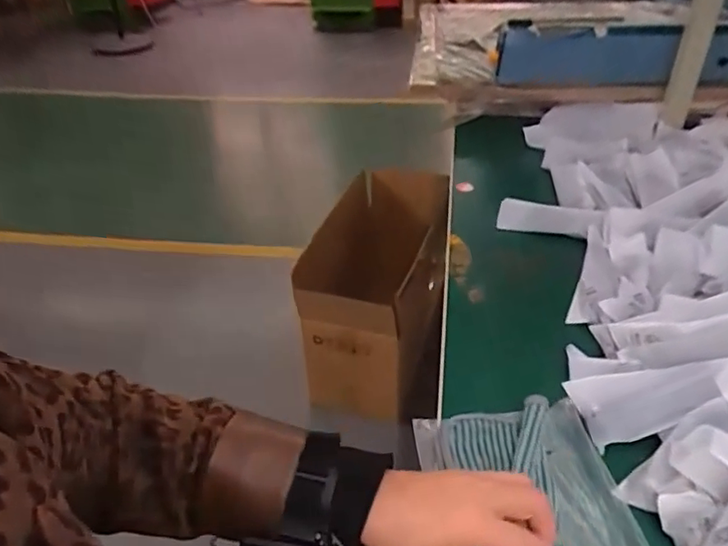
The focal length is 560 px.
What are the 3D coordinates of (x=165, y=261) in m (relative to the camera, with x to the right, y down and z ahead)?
(-0.712, -0.040, 2.027)

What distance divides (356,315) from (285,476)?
83.9cm

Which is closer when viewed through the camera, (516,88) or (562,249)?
(562,249)

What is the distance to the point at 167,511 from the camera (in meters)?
0.380

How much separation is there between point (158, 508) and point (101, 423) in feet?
0.252

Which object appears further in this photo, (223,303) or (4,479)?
(223,303)

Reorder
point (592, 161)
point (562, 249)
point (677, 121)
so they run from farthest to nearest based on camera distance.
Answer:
point (677, 121) > point (592, 161) > point (562, 249)

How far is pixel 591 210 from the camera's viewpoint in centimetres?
68.1

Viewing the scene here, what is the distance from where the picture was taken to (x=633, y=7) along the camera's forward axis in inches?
47.81

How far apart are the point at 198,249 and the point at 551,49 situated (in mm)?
1459

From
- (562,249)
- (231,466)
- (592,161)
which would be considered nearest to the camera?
(231,466)

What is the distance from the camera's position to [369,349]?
1276 mm

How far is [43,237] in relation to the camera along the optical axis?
1926 millimetres

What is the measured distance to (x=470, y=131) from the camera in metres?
0.945

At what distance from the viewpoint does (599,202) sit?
73.8 cm

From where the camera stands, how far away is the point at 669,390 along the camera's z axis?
1.500 ft

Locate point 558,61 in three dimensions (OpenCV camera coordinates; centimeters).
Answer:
(31.6, -34.4, 91.8)

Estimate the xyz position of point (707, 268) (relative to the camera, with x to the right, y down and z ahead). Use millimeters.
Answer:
(340, -4, 559)

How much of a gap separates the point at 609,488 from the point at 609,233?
30.9cm

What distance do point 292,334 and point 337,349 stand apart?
0.946 metres

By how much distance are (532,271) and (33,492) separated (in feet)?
1.965

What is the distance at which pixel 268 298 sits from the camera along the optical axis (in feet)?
6.991

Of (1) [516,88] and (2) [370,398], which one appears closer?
(1) [516,88]
